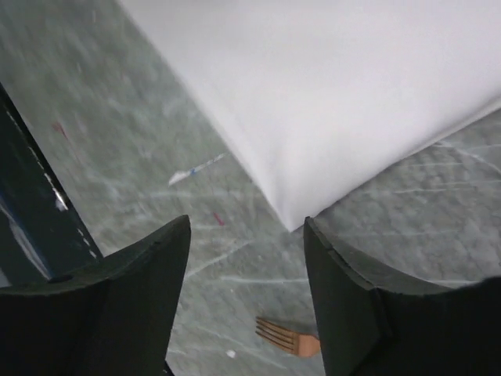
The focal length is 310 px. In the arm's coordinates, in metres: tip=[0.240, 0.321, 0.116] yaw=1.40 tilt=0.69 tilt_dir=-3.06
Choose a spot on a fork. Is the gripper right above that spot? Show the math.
Fork: pixel (301, 345)
Where the gripper would land: (276, 183)
Gap right in the picture ≈ 0.024 m
Gap up in the picture ≈ -0.136 m
Picture right, in the arm's axes = (cos(yaw), sin(yaw)) = (cos(1.40), sin(1.40)) = (0.170, 0.985)
Picture up, in the arm's axes = (-sin(yaw), cos(yaw)) = (-0.985, 0.170)
Move = gap right × picture right + gap up × picture up = 0.024 × (0.170, 0.985) + (-0.136) × (-0.985, 0.170) = (0.138, 0.001) m
Target = tip + move = (0.240, 0.321) + (0.138, 0.001) = (0.378, 0.322) m
Distance to move = √(0.138² + 0.001²) = 0.138 m
Lined up (within 0.02 m)? 0.138 ≥ 0.02, so no
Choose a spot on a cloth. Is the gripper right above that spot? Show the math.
Cloth: pixel (321, 92)
Where the gripper would land: (276, 183)
Gap right in the picture ≈ 0.032 m
Gap up in the picture ≈ 0.069 m
Picture right, in the arm's axes = (cos(yaw), sin(yaw)) = (cos(1.40), sin(1.40)) = (0.170, 0.985)
Picture up, in the arm's axes = (-sin(yaw), cos(yaw)) = (-0.985, 0.170)
Move = gap right × picture right + gap up × picture up = 0.032 × (0.170, 0.985) + 0.069 × (-0.985, 0.170) = (-0.063, 0.043) m
Target = tip + move = (0.240, 0.321) + (-0.063, 0.043) = (0.177, 0.364) m
Distance to move = √((-0.063)² + 0.043²) = 0.076 m
Lined up (within 0.02 m)? 0.076 ≥ 0.02, so no
